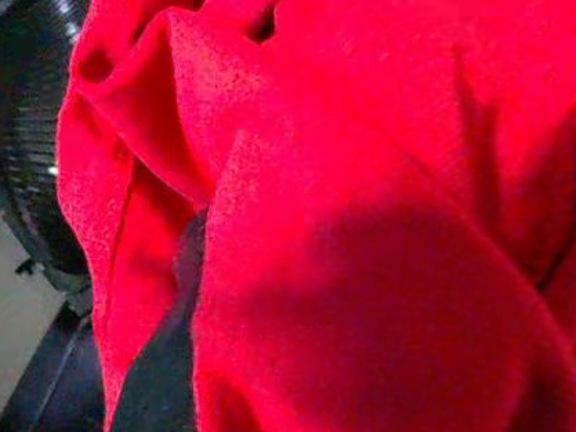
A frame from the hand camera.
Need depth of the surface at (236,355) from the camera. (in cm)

5.5

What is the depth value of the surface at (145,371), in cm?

6.4

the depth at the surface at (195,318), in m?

0.058

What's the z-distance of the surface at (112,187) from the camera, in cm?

10.0

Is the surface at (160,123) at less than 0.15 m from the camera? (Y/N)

Y.

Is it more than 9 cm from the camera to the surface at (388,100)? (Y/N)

N.

